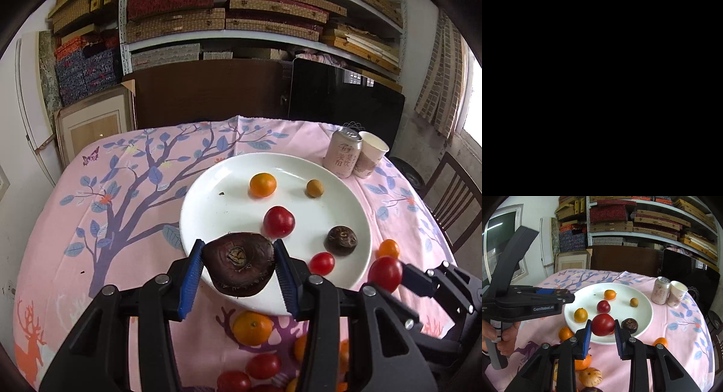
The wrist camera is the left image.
the pink drink can at 342,153 range from camera ... 0.298m
more distant of the orange kumquat at 263,184 / the red cherry tomato at 321,263 ... The orange kumquat
which nearer the pink cloth at 120,211 vs the smooth red fruit at 278,221 ... The smooth red fruit
